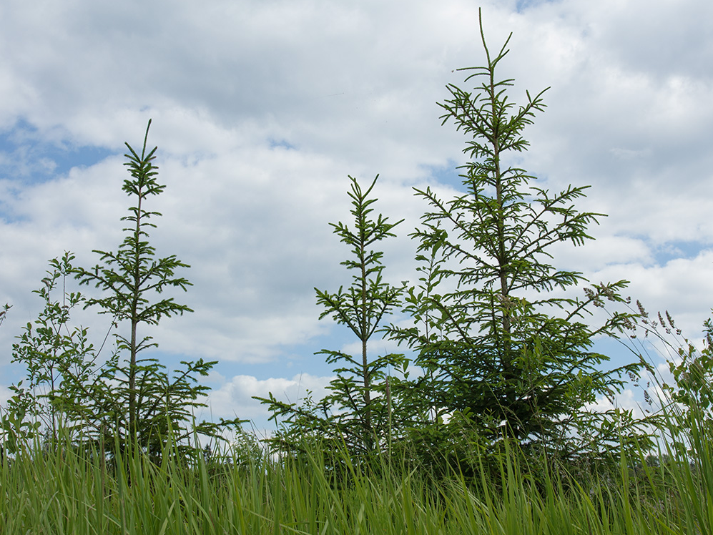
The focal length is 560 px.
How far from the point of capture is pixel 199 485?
2.99 m

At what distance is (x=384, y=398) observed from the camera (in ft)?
21.6

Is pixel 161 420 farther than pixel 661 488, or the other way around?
pixel 161 420

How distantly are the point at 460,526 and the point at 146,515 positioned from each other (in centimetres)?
141

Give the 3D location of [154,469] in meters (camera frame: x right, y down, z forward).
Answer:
(-1.04, 1.04, 2.84)

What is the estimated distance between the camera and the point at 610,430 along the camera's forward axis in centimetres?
590

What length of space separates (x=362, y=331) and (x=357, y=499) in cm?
469

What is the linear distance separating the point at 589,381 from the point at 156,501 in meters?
4.86

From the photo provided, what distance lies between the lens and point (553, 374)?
6.62 meters

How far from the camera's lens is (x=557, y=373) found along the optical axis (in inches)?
260

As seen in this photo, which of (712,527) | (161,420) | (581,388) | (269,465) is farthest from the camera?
(161,420)

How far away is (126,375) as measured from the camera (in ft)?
26.9

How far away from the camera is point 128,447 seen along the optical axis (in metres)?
2.82

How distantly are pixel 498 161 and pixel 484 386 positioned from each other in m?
3.82

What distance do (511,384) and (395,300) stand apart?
1.89 m

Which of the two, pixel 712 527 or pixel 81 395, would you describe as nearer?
pixel 712 527

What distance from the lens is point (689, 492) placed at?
2118 millimetres

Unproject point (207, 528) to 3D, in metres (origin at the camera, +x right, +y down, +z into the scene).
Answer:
(-0.67, 1.16, 2.46)

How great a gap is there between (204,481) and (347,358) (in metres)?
4.92

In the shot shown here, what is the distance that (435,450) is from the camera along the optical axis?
6038mm

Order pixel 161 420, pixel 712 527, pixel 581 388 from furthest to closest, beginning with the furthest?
pixel 161 420 → pixel 581 388 → pixel 712 527

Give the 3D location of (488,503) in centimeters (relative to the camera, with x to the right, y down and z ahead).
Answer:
(57, 102, 241)

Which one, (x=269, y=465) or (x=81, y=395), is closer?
(x=269, y=465)
